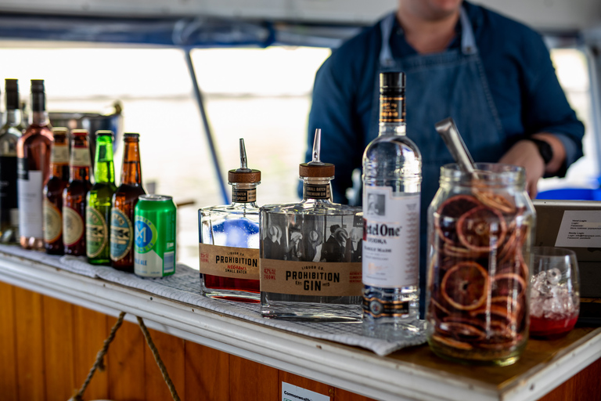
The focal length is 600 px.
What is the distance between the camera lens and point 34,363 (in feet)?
4.64

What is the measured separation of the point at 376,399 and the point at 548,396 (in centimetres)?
23

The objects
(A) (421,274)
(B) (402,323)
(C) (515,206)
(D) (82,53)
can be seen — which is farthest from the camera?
(D) (82,53)

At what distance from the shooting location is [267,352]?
89 centimetres

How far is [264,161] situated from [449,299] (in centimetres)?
476

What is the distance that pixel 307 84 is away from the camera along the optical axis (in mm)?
4867

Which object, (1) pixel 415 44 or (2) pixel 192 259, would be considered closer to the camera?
(1) pixel 415 44

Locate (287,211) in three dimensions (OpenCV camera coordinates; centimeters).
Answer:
(-2, 2, 87)

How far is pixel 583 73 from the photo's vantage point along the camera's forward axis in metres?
5.38

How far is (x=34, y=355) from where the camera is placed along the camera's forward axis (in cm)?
141

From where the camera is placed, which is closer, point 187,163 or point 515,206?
point 515,206

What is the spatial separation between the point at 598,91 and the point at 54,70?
4387mm

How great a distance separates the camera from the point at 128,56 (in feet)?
13.5

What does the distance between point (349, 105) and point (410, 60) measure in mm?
235

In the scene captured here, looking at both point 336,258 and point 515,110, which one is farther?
point 515,110

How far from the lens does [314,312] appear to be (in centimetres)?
88

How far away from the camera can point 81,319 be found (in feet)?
4.21

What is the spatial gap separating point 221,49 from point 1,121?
2.72 m

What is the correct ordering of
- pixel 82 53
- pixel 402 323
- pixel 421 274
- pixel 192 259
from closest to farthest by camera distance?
pixel 402 323 < pixel 421 274 < pixel 192 259 < pixel 82 53

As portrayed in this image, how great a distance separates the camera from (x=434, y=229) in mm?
716

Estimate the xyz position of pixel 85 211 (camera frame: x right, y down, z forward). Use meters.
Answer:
(-0.43, 0.02, 1.20)

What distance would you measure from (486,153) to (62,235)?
1.24 metres

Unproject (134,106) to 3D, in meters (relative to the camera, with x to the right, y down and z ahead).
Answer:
(-1.24, -0.70, 4.46)
